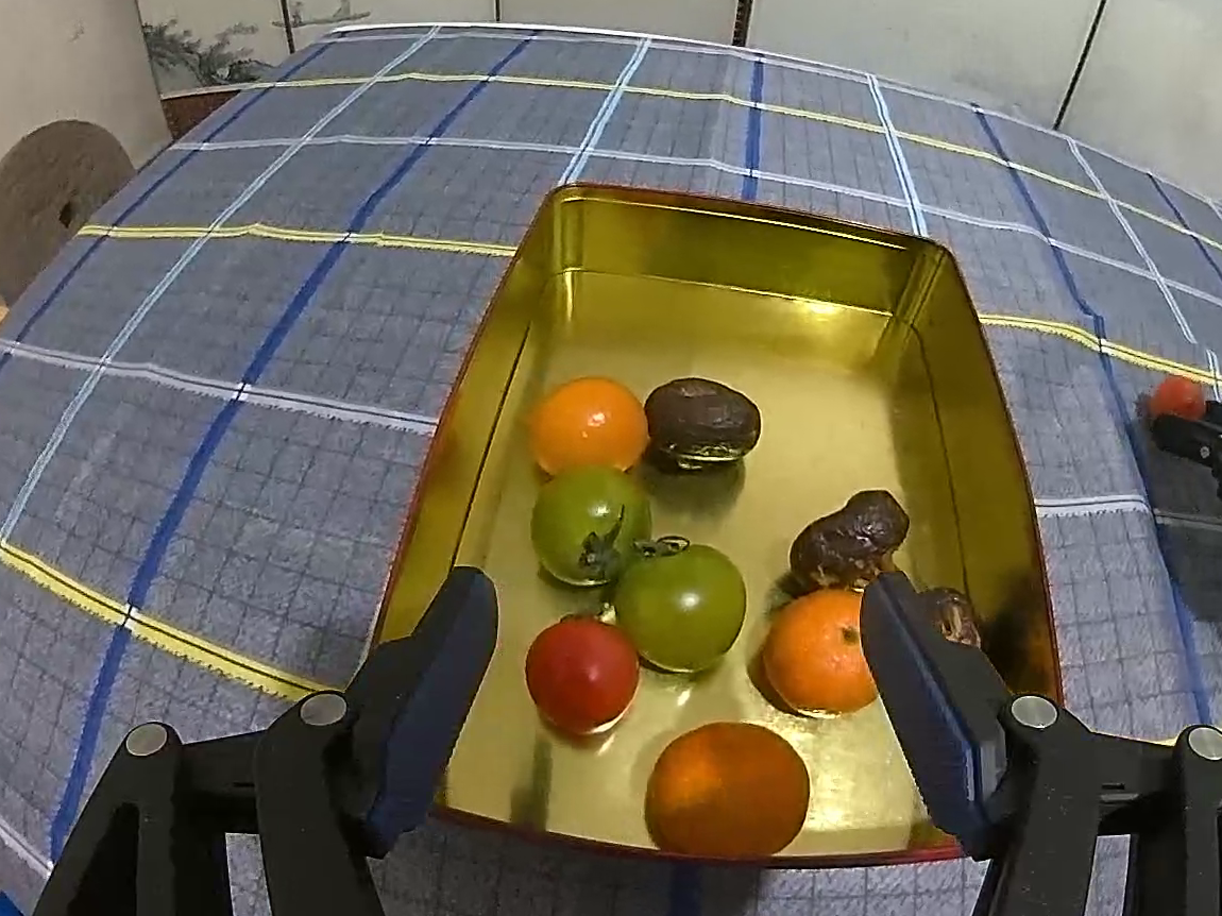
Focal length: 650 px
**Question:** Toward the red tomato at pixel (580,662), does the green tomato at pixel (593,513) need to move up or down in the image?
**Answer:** down

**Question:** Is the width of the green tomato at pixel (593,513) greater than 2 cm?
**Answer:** yes

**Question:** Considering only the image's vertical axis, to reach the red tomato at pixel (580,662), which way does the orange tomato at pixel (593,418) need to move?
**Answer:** down

